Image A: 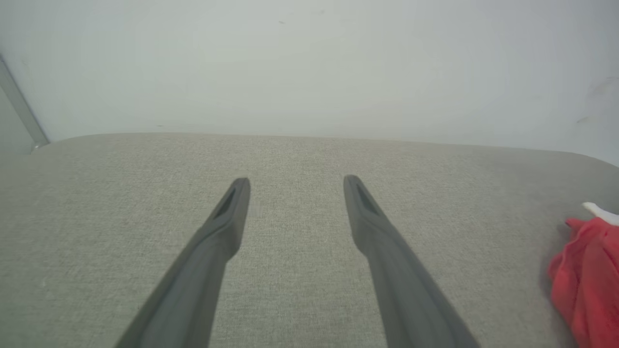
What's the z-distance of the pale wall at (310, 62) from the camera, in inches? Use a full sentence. The z-distance from the camera to the pale wall at (310, 62) is 19.2in.
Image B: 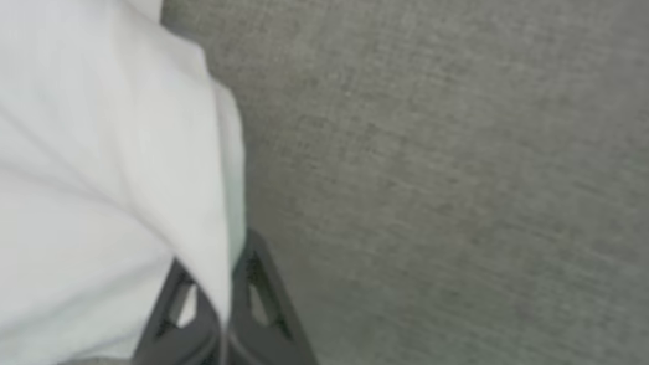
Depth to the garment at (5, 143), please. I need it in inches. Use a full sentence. The camera sees the garment at (5, 143) at a depth of 4.0in.
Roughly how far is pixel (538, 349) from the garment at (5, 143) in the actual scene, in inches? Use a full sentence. The actual distance between pixel (538, 349) and the garment at (5, 143) is close to 4.4in.
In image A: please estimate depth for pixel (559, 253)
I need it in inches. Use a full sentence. Pixel (559, 253) has a depth from the camera of 8.8in.
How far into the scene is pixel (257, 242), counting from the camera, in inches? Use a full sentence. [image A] The camera sees pixel (257, 242) at a depth of 8.3in.
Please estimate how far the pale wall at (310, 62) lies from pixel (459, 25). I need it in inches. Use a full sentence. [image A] The real-world distance between the pale wall at (310, 62) and pixel (459, 25) is approximately 12.3in.
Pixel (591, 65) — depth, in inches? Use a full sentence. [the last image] By my estimate, pixel (591, 65) is 5.4in from the camera.
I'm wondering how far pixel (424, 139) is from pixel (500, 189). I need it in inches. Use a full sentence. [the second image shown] The direct distance between pixel (500, 189) and pixel (424, 139) works out to 0.7in.
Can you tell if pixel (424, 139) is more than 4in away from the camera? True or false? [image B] true
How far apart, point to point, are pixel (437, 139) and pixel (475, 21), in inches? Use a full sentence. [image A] The straight-line distance between pixel (437, 139) and pixel (475, 21) is 10.6in.
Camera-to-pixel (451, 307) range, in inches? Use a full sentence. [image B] In camera coordinates, pixel (451, 307) has a depth of 5.2in.
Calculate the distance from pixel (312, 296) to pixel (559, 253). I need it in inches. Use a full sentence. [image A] The segment joining pixel (312, 296) and pixel (559, 253) has a length of 10.0in.
